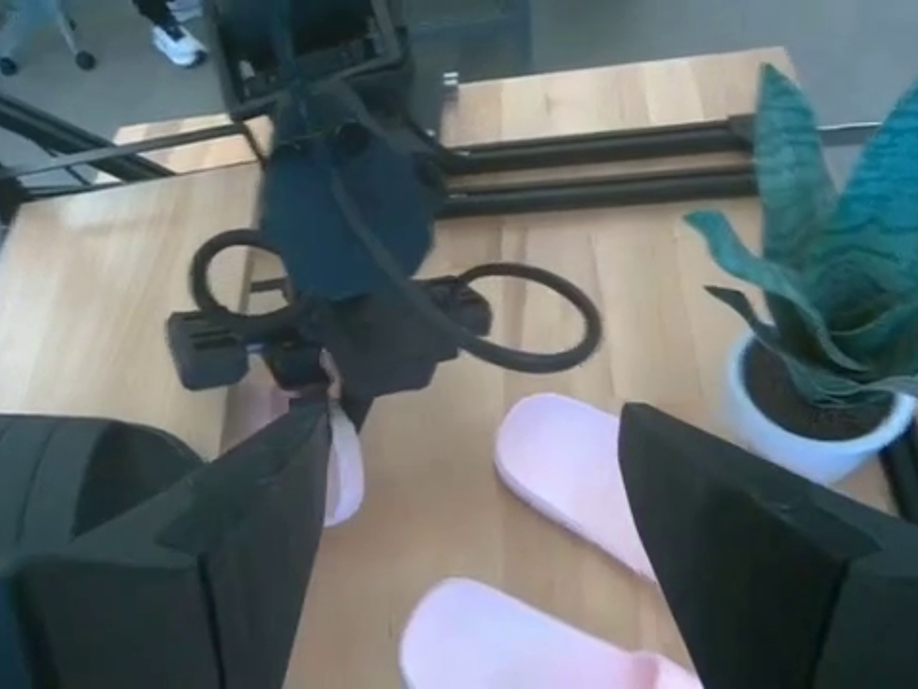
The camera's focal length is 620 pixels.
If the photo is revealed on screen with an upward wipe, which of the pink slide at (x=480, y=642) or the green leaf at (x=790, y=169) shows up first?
The pink slide.
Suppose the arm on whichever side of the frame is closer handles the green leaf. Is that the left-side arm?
No.
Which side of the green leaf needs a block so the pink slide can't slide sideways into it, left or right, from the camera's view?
Left.
